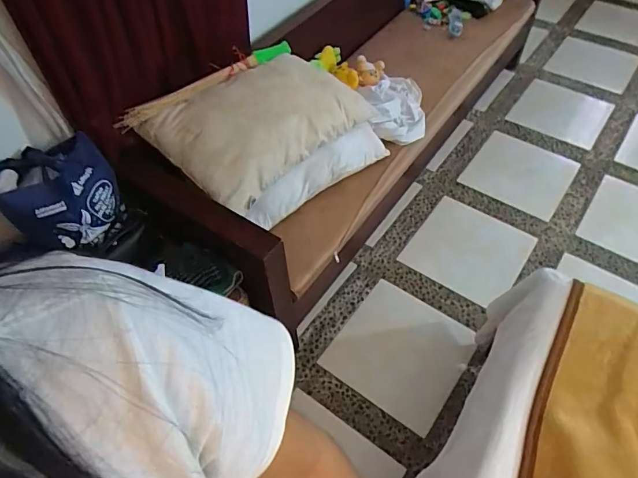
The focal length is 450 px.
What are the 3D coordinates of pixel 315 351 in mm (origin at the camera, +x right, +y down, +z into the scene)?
(-11, 383, 1541)

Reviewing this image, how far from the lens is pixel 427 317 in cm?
154.7

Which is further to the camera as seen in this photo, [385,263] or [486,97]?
[486,97]

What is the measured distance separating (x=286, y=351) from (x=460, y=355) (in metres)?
1.284

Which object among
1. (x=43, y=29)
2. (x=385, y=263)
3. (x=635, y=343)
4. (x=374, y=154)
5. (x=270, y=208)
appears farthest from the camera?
(x=385, y=263)

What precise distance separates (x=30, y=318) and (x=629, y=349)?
103.8 cm

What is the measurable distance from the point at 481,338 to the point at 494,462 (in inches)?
26.49

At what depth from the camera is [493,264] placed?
5.977ft

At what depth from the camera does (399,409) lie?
1.402 metres

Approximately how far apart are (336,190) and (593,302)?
79.6cm

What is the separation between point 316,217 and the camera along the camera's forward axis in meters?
1.443

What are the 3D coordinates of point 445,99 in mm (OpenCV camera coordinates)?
(490, -540, 1756)

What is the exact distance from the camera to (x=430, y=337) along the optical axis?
1501mm

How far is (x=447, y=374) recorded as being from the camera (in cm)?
142.9

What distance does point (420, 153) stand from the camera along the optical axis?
1.671m

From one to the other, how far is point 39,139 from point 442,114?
132.8 cm

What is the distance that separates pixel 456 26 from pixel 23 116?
5.763ft

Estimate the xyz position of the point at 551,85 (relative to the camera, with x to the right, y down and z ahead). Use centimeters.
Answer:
(120.2, -79.8, 235.3)

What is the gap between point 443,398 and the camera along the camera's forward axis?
1.390 m

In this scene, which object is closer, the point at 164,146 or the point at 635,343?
the point at 635,343

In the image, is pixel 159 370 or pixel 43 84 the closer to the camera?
pixel 159 370

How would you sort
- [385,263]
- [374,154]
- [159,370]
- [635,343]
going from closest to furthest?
1. [159,370]
2. [635,343]
3. [374,154]
4. [385,263]

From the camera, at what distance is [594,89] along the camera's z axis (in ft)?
8.023
